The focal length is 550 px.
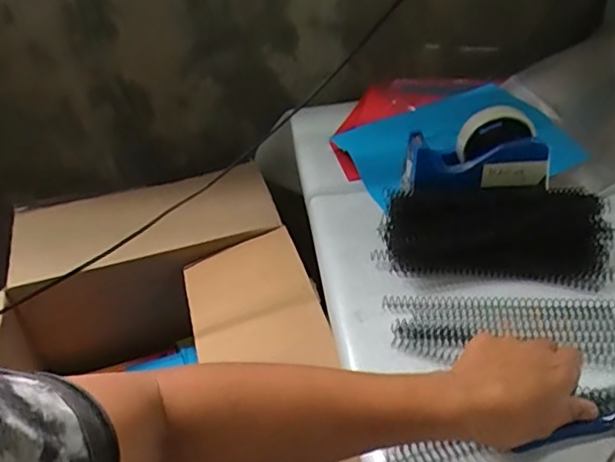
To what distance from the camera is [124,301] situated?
0.793 m

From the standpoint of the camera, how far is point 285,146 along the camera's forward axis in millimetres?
913

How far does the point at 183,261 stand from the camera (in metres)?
0.836

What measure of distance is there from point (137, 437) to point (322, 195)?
43.0 centimetres

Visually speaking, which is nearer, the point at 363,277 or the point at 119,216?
the point at 363,277

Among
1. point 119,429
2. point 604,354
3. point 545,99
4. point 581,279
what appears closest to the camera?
point 119,429

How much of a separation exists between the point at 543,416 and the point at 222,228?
56.9cm

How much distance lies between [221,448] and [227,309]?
0.427 m

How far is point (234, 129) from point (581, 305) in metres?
0.737

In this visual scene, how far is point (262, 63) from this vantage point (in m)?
0.969

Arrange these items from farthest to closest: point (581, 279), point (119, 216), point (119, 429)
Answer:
point (119, 216) → point (581, 279) → point (119, 429)

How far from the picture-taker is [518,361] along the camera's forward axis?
1.257 ft

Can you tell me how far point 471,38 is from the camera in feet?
3.094

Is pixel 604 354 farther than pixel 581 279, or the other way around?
pixel 581 279

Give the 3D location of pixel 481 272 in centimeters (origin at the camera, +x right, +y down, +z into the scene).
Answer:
(17.8, 4.3, 55.8)

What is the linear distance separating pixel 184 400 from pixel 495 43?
86.5cm

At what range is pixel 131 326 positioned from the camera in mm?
815

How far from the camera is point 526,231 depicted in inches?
22.36

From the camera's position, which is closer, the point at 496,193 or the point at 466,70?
the point at 496,193

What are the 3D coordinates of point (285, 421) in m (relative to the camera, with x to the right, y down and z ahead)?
(-0.013, 0.117, 0.336)

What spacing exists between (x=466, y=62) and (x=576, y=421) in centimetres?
71.3

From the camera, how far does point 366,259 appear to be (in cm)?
58.3

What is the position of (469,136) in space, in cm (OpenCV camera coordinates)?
(18.3, -10.7, 61.5)
